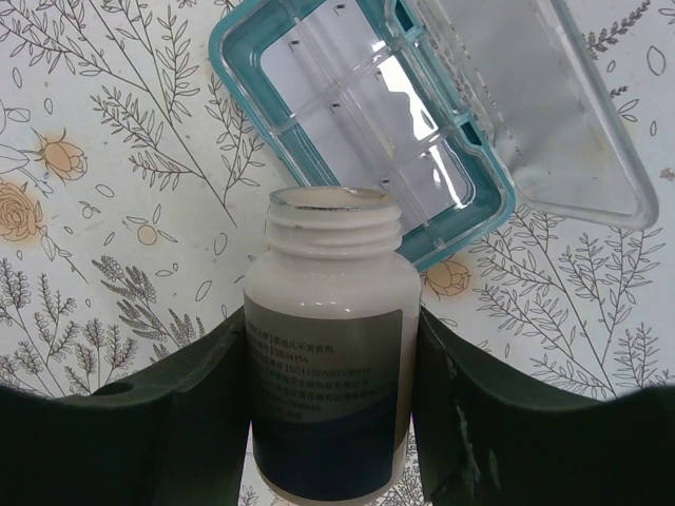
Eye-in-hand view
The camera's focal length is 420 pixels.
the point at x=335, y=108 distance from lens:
16.0 centimeters
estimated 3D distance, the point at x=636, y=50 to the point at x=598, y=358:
12.7 centimeters
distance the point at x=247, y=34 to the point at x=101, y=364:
17.1 centimeters
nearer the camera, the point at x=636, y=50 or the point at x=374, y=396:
the point at x=374, y=396
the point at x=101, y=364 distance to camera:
20.7 centimeters
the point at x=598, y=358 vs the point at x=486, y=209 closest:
the point at x=486, y=209
